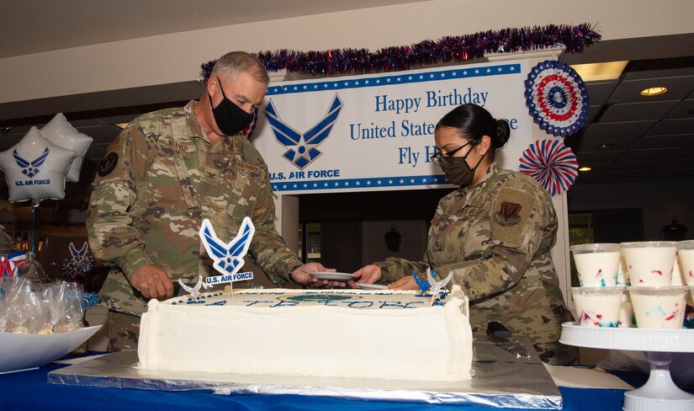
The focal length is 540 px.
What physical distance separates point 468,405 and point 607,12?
3.10m

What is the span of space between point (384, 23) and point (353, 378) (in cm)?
303

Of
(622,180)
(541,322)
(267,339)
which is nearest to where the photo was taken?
(267,339)

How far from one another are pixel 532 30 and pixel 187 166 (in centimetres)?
225

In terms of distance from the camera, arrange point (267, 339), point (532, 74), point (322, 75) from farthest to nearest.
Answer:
point (322, 75), point (532, 74), point (267, 339)

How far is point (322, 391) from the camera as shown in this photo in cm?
97

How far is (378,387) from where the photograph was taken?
3.13ft

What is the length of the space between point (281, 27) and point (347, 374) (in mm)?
3202

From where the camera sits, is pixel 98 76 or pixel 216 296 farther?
pixel 98 76

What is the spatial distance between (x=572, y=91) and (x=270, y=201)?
6.20 feet

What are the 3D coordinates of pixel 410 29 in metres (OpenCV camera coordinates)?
(0.42, -1.17, 3.57)

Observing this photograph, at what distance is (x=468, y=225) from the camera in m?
2.01

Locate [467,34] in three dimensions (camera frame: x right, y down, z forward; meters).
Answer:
(0.77, -1.09, 3.43)

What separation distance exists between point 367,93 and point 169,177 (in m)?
1.74

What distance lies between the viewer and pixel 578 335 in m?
1.02

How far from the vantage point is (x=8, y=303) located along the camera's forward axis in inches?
52.5

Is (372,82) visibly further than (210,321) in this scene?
Yes

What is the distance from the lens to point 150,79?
406 centimetres

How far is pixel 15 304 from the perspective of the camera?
4.40ft

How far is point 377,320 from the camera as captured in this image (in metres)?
1.07

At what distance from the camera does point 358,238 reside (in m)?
10.9

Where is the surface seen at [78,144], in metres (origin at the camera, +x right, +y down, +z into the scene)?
(-2.03, -0.46, 4.06)

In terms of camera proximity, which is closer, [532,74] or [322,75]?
[532,74]
